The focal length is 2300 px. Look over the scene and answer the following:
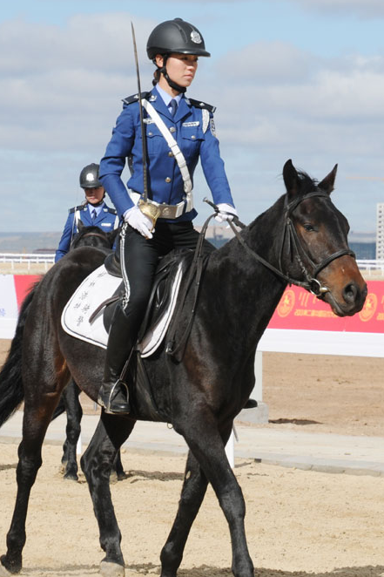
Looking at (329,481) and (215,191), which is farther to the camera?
(329,481)

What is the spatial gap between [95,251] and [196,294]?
3.06 meters

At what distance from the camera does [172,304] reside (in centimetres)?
1209

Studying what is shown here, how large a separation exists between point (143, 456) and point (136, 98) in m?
10.2

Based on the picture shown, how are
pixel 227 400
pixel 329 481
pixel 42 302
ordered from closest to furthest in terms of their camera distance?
pixel 227 400 < pixel 42 302 < pixel 329 481

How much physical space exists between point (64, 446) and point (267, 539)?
5.50 metres

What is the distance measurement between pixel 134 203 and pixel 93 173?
30.8ft

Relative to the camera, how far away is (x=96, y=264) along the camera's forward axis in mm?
14595

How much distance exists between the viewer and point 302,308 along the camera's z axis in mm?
31272

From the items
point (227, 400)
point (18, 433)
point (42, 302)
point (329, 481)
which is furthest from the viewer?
point (18, 433)

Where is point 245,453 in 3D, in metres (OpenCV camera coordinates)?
(0.52, 1.58, 22.10)

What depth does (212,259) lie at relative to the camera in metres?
12.1

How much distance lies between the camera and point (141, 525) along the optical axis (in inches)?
637

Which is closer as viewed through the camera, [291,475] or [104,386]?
[104,386]

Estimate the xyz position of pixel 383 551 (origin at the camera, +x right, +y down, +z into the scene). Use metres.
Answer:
(1.21, 1.66, 14.60)

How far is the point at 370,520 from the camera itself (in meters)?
16.3

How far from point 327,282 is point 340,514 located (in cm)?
632

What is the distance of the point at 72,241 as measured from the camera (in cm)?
2050

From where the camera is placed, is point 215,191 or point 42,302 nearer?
point 215,191

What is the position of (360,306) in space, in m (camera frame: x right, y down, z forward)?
(0.77, 0.08, 10.54)

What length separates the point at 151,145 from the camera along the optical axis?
12389 mm

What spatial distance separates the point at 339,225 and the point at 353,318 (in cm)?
1978

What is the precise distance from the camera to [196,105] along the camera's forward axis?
41.9 feet
